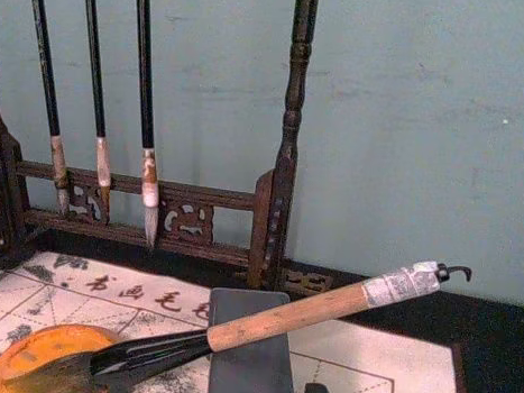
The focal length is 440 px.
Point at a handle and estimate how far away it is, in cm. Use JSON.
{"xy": [413, 281], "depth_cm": 19.4}
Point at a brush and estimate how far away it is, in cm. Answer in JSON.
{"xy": [73, 376], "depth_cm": 26.0}
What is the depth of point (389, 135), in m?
0.374
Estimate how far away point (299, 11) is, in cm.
25.8
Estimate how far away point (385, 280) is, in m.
0.200
